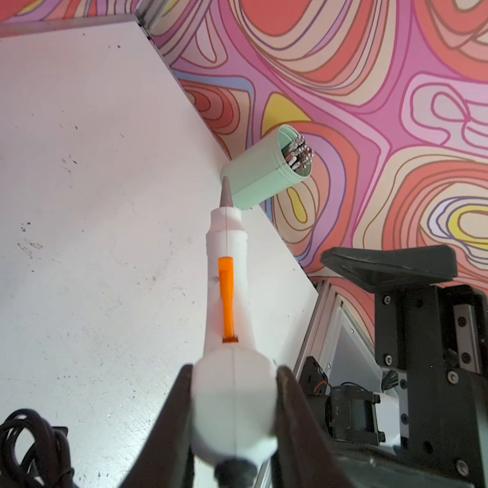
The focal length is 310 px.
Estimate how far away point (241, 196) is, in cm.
62.8
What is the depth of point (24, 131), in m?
0.40
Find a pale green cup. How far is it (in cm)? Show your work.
Pixel: (258, 169)
Edge pixels: (254, 145), (279, 192)
Size in pixels = √((279 - 254)² + (192 - 145)²) = 53 px
Real size ≈ 9.8 cm
Distance = focal length × real size / size in pixels = 310 × 9.8 / 53 = 57.3 cm
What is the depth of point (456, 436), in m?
0.17
